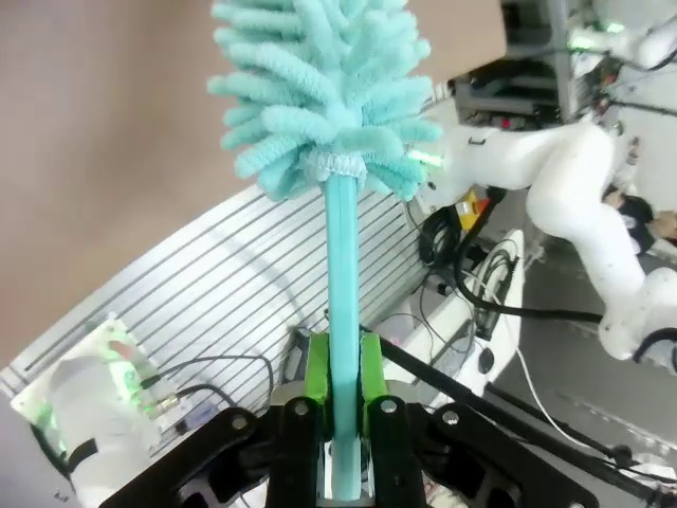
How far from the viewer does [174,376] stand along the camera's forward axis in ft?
1.923

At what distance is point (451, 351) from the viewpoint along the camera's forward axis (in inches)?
37.82

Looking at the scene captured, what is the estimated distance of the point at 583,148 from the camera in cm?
54.4

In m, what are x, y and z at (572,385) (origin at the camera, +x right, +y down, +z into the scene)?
(1.722, 0.928, 2.377)

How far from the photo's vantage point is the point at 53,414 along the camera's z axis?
44.3cm

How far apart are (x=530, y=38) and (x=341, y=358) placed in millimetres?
2364

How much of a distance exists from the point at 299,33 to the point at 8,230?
13.95 inches

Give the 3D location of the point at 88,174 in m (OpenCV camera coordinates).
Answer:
(-0.246, -0.084, 0.314)

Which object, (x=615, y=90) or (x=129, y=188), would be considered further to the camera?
(x=615, y=90)

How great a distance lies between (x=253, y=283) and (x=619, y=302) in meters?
0.688

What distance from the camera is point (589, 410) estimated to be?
2.170 meters

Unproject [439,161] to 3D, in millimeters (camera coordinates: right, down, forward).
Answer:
(198, -196, 729)

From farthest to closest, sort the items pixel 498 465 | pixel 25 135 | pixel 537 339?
1. pixel 537 339
2. pixel 25 135
3. pixel 498 465

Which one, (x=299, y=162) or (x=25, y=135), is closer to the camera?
(x=299, y=162)

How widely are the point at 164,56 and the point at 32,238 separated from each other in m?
0.225

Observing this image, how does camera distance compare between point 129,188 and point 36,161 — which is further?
point 129,188

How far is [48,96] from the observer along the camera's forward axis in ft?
0.856

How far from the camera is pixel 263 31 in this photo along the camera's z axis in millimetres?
106

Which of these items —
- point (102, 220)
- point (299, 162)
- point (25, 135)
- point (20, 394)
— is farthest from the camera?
point (20, 394)

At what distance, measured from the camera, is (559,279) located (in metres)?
3.083

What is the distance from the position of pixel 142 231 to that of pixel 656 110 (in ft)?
7.637

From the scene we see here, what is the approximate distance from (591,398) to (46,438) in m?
2.986

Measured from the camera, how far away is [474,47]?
617 millimetres
